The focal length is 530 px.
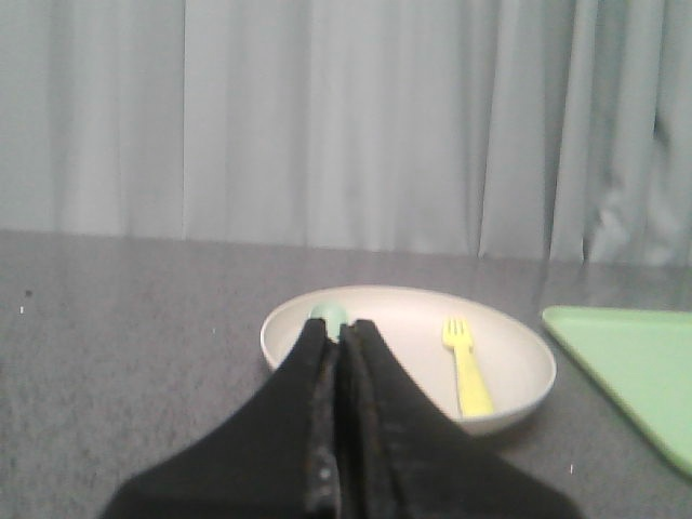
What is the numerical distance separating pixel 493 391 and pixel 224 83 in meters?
0.546

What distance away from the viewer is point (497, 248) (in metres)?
0.797

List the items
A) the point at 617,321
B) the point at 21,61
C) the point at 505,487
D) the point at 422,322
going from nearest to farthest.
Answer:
1. the point at 505,487
2. the point at 422,322
3. the point at 617,321
4. the point at 21,61

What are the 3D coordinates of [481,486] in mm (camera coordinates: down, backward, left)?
(29, -61, -15)

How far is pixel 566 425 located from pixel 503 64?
521mm

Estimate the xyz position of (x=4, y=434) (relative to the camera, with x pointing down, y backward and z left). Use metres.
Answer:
(0.117, -0.315, 0.202)

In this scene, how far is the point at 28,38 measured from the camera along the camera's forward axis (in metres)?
0.712

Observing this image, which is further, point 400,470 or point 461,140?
point 461,140

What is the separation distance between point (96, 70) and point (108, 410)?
0.536 m

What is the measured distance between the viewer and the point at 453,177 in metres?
0.774

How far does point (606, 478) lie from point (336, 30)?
2.020 feet

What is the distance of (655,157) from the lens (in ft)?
2.566

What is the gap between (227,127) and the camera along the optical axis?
29.31 inches

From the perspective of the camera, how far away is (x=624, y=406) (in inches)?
14.68

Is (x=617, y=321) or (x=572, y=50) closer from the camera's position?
(x=617, y=321)

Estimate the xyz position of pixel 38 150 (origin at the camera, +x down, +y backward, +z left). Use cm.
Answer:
(-11.8, -74.5, 42.9)

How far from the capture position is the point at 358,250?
0.786m

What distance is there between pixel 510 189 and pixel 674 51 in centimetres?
29.3

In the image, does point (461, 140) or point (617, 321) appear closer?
point (617, 321)

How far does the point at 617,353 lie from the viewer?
1.561ft

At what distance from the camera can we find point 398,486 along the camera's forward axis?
63 millimetres

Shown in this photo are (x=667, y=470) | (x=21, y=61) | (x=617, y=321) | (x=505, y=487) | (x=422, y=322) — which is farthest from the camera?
(x=21, y=61)

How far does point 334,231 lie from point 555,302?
1.066 ft
